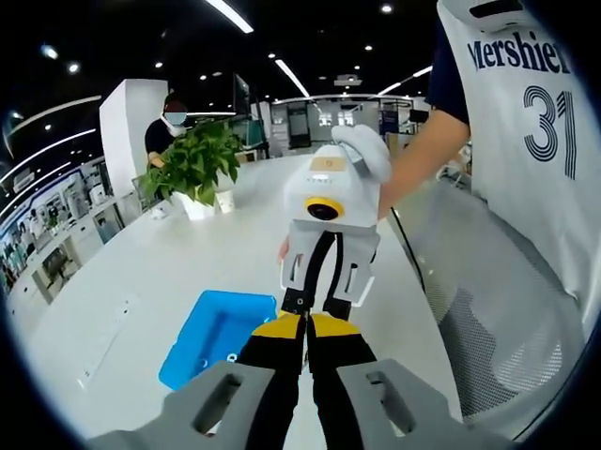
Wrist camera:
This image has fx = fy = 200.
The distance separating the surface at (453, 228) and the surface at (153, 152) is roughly one hundred sixty-two centimetres.
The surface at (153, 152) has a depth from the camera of one hundred three centimetres.
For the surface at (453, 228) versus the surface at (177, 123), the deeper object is the surface at (177, 123).
